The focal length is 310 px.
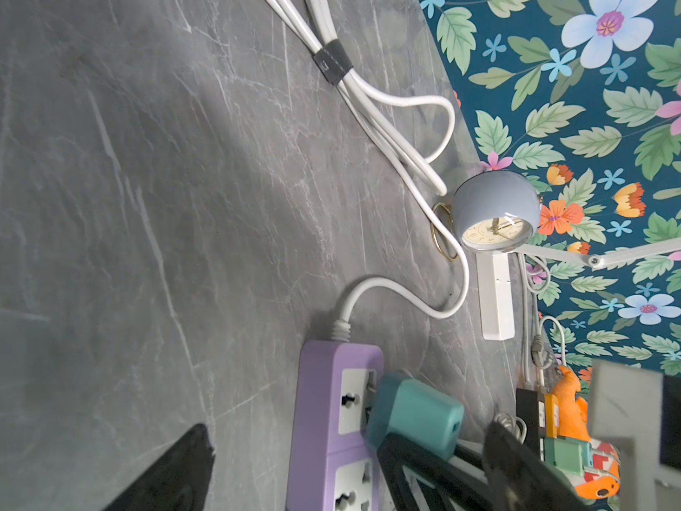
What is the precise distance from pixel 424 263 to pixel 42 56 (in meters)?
0.298

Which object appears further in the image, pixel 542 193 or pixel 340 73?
pixel 542 193

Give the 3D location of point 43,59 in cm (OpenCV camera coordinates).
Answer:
(-11.9, -7.4, 13.3)

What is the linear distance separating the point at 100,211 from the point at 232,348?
0.084m

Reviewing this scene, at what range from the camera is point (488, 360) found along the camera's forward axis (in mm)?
418

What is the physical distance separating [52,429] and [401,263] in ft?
0.808

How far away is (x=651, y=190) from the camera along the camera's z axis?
44.3 cm

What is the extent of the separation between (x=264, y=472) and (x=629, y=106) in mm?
556

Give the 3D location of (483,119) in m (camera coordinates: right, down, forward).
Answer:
(0.221, -0.196, 0.474)

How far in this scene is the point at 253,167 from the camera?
0.195m

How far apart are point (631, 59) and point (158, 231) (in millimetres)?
528

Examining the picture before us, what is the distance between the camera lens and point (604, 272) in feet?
1.832

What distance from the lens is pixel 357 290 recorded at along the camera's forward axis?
9.51 inches

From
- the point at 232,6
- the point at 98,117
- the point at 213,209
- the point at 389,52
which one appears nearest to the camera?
the point at 98,117

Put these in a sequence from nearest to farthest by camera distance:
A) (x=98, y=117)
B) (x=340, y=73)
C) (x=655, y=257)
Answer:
1. (x=98, y=117)
2. (x=340, y=73)
3. (x=655, y=257)

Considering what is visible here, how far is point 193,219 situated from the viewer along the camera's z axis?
16.5cm

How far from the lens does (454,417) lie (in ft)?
0.559

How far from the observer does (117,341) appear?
137 millimetres

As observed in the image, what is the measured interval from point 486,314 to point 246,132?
0.369 metres

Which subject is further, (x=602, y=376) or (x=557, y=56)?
(x=557, y=56)

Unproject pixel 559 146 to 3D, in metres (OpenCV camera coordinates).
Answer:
(0.328, -0.153, 0.454)

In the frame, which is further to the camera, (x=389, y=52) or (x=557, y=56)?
(x=557, y=56)

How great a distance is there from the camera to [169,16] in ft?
0.563
